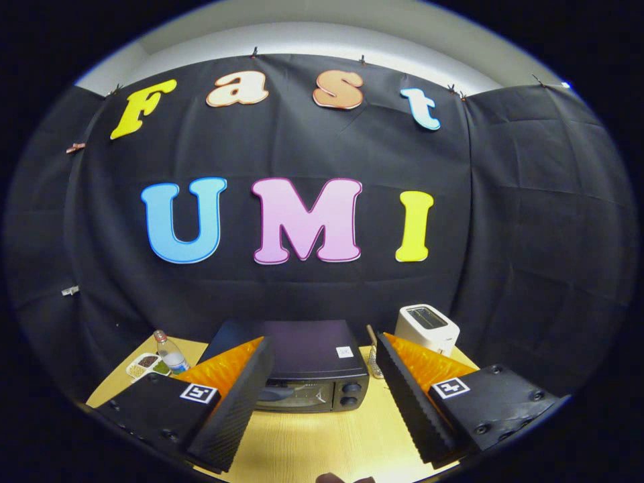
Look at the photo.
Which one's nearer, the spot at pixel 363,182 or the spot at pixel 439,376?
The spot at pixel 439,376
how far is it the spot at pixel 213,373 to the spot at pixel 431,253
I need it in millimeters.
~957 mm
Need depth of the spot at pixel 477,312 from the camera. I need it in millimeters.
~889 mm
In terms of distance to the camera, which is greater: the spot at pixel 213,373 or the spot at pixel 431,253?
The spot at pixel 431,253
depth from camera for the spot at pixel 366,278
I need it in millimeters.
~810 mm
